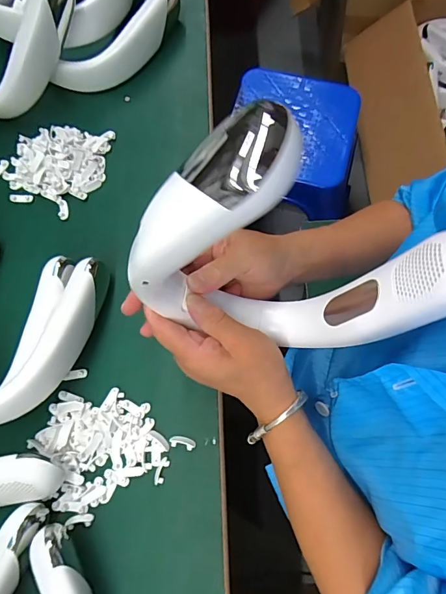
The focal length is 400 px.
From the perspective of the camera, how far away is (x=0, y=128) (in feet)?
1.910

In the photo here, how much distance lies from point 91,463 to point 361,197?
111.3cm

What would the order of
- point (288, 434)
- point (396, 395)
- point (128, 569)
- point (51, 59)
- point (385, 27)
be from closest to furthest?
point (396, 395)
point (288, 434)
point (128, 569)
point (51, 59)
point (385, 27)

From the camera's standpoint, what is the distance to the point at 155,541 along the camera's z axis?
406 mm

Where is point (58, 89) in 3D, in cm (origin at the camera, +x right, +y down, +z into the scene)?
(-22.7, -29.0, 59.8)

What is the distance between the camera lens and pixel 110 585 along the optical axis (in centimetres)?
39.3

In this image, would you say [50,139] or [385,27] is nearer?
[50,139]

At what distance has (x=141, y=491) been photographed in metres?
0.416

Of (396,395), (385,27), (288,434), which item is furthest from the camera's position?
(385,27)

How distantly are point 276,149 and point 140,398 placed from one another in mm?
348

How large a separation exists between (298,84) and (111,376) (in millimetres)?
828

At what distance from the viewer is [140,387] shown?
0.452 metres

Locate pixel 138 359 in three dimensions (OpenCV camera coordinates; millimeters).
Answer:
(-94, 74, 465)

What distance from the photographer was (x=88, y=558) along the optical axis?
15.70 inches

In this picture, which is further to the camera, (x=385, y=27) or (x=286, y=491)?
(x=385, y=27)

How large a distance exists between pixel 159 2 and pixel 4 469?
2.011ft

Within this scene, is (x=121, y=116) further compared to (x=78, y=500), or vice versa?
(x=121, y=116)

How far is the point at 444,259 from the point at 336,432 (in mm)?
189

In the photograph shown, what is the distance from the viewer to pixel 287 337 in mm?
344

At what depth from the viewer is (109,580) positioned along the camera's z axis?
0.395 m

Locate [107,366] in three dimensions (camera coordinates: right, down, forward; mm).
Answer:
(-128, 81, 465)

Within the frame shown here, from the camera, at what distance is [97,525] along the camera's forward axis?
0.409m

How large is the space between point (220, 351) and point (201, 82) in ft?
1.595
